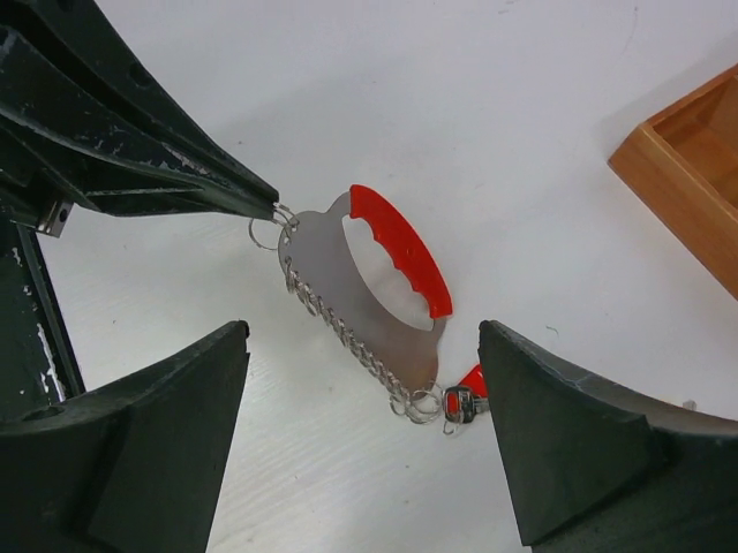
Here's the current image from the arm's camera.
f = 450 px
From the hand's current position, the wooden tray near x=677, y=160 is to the right.
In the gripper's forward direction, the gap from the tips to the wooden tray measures 168 millimetres.
